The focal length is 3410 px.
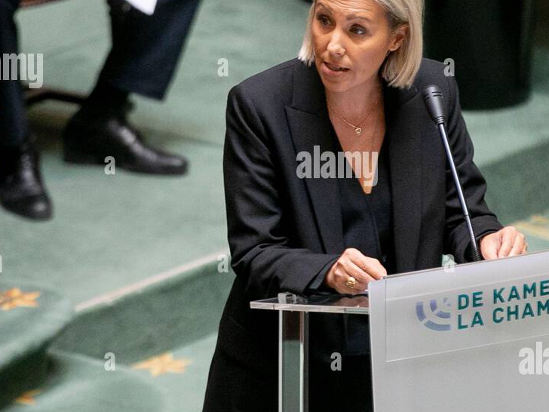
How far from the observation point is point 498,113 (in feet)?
36.0

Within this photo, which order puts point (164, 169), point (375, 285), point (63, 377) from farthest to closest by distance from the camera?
point (164, 169) > point (63, 377) > point (375, 285)

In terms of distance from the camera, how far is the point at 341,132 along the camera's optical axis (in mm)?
5245

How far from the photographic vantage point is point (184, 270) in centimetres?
889

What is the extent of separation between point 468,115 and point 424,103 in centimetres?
565

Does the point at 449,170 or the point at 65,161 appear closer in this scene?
the point at 449,170

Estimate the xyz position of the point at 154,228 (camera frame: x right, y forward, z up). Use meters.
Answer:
(-0.33, 9.32, -0.06)

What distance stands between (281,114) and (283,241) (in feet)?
0.64

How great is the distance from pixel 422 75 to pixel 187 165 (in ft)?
15.2

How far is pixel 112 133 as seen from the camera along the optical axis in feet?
32.7

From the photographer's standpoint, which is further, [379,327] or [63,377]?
[63,377]

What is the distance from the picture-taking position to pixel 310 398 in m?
5.26

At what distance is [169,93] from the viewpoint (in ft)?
36.0

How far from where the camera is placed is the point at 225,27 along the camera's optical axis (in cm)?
1207

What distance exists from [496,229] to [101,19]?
719 centimetres

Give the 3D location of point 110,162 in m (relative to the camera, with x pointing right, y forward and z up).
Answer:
(-0.48, 9.98, 0.13)

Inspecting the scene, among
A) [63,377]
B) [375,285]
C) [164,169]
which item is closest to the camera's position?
[375,285]

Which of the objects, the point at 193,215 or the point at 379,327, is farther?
the point at 193,215

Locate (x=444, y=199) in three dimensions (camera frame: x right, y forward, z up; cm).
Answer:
(27, 535, 1)

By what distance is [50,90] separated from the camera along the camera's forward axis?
10694 mm

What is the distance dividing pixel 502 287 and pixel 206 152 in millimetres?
5495

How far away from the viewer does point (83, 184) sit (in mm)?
9824

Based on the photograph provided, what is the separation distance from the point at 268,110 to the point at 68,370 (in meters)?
3.27
